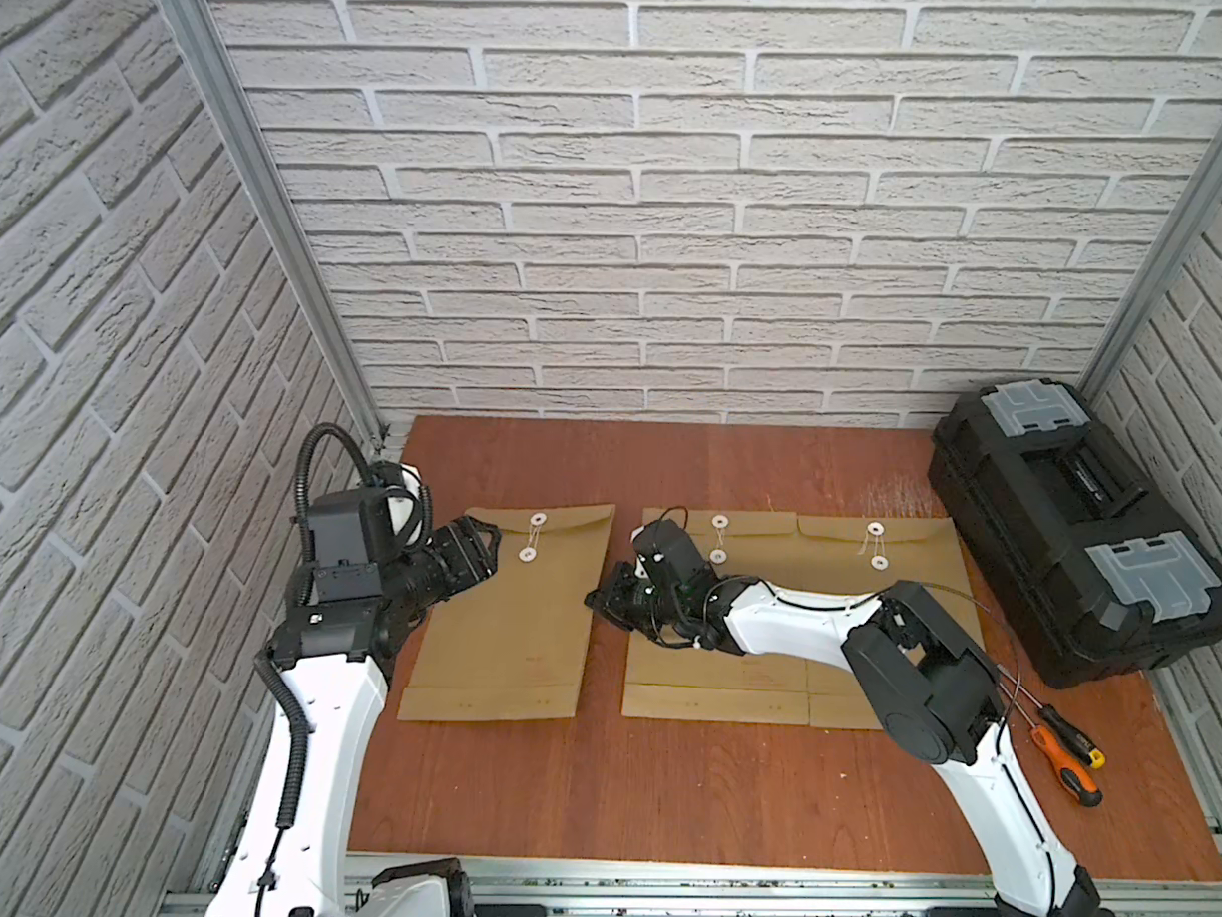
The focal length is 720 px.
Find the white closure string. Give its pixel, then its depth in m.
(874, 530), 1.096 m
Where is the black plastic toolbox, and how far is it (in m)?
(1036, 492), 0.939 m
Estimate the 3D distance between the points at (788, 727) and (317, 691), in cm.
58.1
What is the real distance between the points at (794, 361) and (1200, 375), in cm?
55.1
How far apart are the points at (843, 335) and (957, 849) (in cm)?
73.1
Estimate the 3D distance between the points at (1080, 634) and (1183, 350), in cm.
43.9
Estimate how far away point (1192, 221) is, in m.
0.928
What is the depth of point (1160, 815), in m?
0.852
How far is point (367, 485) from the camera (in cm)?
66.8
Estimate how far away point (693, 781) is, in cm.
86.7
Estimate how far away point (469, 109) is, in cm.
87.2
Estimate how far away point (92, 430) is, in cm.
66.3
